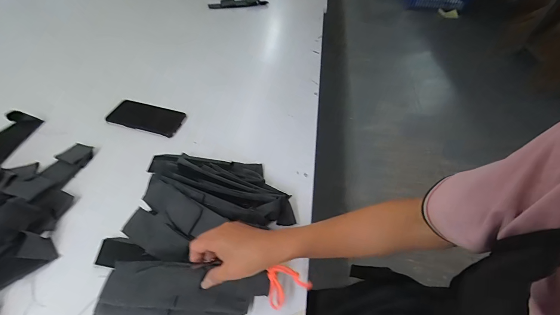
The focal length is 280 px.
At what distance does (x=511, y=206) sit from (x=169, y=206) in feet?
1.368

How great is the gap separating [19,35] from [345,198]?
5.477 feet

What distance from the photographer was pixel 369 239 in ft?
1.150

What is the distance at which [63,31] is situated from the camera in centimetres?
108.9

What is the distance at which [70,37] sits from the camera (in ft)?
3.615

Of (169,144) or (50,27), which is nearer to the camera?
(169,144)

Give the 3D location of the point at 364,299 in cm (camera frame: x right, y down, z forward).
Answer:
(13.9, 23.3, 45.5)

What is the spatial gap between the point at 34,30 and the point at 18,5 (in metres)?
0.089

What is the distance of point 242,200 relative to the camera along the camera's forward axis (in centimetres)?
45.5

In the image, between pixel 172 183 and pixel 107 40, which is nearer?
pixel 172 183

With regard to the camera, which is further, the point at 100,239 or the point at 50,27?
the point at 50,27

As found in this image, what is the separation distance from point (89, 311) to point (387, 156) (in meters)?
1.523

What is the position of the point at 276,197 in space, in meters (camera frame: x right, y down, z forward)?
(-0.005, 0.065, 0.453)

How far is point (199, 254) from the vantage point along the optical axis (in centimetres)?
35.3

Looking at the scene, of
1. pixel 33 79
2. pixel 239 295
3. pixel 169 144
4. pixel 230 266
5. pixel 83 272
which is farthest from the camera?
pixel 33 79

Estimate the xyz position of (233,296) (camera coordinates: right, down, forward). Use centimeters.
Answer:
(-6.3, 18.7, 37.4)

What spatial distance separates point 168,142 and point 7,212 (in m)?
0.272

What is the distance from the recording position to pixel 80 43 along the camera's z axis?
1.109 meters

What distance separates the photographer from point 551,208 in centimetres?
20.8

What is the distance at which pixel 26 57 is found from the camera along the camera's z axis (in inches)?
42.12

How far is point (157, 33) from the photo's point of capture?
113.8cm

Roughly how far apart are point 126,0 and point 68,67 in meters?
0.353

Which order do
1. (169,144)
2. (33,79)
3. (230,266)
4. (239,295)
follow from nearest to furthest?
(230,266)
(239,295)
(169,144)
(33,79)
